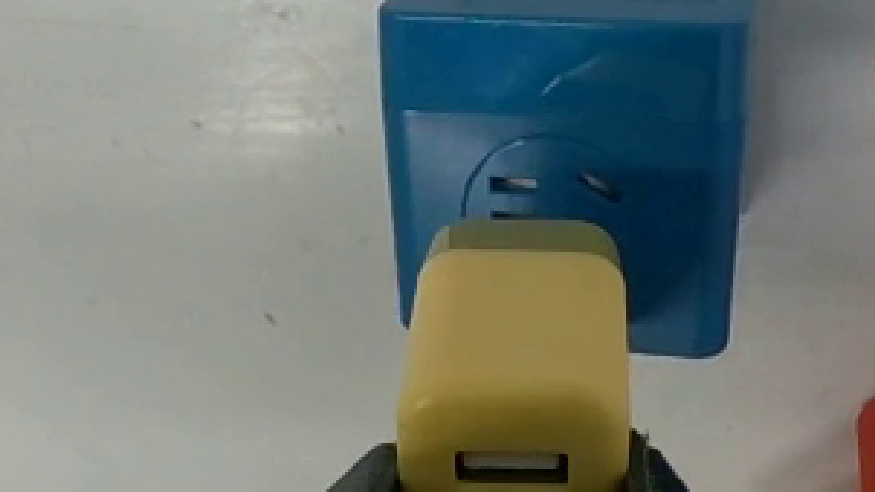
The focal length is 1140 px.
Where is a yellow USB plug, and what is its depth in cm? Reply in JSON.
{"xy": [514, 432], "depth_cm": 12.6}
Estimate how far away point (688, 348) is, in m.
0.198
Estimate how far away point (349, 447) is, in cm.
29.7
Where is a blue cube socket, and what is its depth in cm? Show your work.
Location: (578, 79)
Edges: (384, 130), (743, 155)
Apparent size = sqrt((743 - 384)^2 + (155 - 130)^2) = 360 px
True size: about 5.8 cm
Distance from the camera = focal length * true size / apparent size = 1140 * 5.8 / 360 = 18.4 cm
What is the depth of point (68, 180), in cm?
27.3
